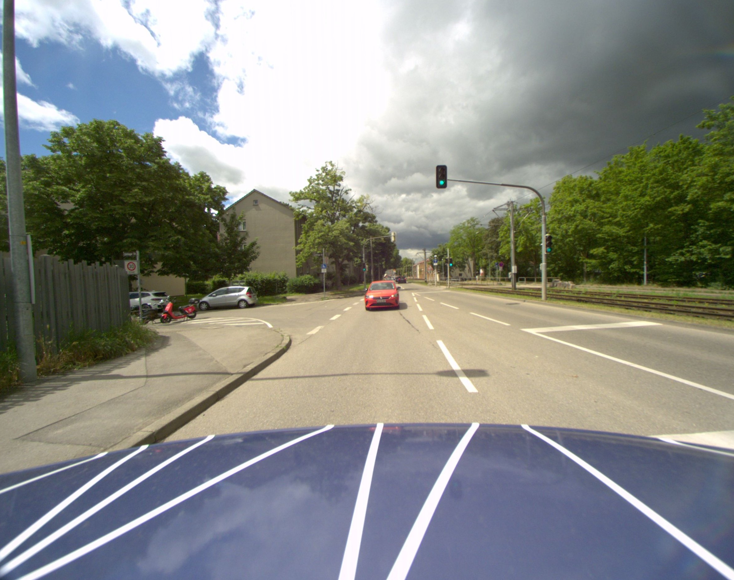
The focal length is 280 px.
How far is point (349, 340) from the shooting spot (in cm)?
803

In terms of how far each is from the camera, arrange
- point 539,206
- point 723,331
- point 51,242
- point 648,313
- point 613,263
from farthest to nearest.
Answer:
1. point 539,206
2. point 613,263
3. point 51,242
4. point 648,313
5. point 723,331

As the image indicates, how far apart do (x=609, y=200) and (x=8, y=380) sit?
44510mm

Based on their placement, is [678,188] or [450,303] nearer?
[450,303]

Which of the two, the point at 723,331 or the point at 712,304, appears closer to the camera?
the point at 723,331

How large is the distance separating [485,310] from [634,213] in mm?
17702

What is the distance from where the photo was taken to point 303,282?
3064 cm

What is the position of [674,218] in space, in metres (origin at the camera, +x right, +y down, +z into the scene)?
(23.52, -5.47, 20.21)

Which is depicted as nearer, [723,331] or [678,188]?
[723,331]

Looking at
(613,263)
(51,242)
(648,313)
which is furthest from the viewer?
(613,263)

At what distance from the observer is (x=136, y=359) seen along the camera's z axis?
6.37 m

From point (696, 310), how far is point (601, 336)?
7570 millimetres

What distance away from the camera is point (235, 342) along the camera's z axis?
7.96 meters

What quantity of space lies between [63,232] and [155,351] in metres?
22.2

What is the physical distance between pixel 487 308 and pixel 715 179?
1654 centimetres

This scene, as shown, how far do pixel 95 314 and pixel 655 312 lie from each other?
1615 centimetres

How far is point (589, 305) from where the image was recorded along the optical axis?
41.0 feet

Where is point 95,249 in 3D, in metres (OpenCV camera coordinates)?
(-21.67, -3.25, 23.70)

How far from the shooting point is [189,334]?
10831 mm

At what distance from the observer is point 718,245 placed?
55.4ft

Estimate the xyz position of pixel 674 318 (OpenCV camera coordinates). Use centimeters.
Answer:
(1015, 94, 881)

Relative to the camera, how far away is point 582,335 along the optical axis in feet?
23.6

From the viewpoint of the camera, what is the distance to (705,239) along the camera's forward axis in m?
18.0
